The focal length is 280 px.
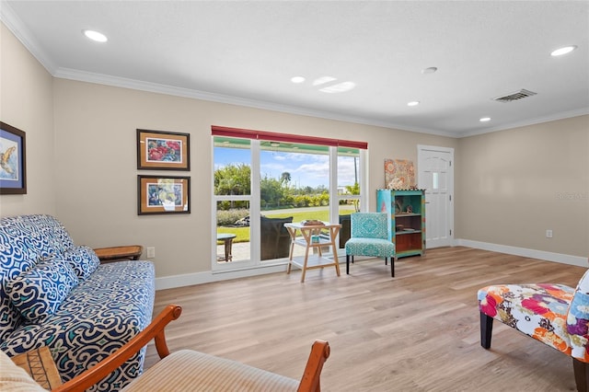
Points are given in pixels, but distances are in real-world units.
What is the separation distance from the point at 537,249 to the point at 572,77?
3009mm

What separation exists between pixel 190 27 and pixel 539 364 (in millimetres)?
3409

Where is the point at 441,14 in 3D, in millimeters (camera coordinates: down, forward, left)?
(-1258, 1918, -1016)

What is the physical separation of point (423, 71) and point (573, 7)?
1.13m

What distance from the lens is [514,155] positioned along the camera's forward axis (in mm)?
5035

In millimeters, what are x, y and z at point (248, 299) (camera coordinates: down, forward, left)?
(1112, 2979, 499)

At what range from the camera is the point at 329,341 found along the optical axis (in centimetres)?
214

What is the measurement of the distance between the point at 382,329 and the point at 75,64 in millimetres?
3752

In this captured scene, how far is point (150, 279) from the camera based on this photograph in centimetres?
221

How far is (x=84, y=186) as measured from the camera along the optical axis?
292 cm

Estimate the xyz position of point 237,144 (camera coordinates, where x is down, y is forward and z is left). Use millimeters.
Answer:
(-705, 3758, 767)

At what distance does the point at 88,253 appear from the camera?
2324mm

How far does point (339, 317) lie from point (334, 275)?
1.30m

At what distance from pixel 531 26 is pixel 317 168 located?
2.84 m

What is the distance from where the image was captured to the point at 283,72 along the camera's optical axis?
2852 mm

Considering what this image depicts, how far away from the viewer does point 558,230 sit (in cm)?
448

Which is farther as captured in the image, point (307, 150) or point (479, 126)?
point (479, 126)

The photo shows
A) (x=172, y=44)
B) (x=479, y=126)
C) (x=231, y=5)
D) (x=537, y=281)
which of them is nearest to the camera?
(x=231, y=5)

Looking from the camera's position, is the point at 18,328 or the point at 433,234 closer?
the point at 18,328

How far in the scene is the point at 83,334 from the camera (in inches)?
52.8

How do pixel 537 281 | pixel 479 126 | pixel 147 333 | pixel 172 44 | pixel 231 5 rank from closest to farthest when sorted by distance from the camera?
pixel 147 333 → pixel 231 5 → pixel 172 44 → pixel 537 281 → pixel 479 126

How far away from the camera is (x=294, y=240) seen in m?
3.89

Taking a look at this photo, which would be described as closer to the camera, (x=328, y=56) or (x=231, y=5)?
(x=231, y=5)
